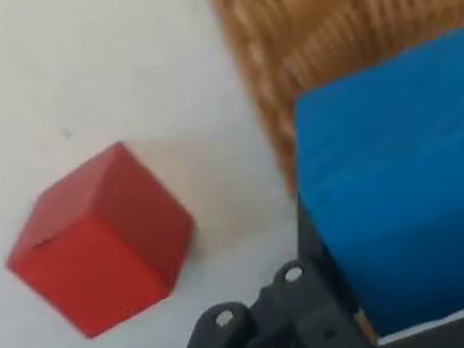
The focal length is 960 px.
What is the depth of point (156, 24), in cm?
36.3
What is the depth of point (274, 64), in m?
0.307
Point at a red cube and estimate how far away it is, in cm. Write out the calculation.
Position in the image: (102, 245)
Opposite edges: (48, 300), (163, 186)
Size in pixels = √((163 - 48)² + (300 - 186)²) = 162 px
Actual size ≈ 6.7 cm
Distance = focal length · actual size / size in pixels = 960 · 6.7 / 162 = 39.7 cm
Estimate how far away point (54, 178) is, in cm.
41.4
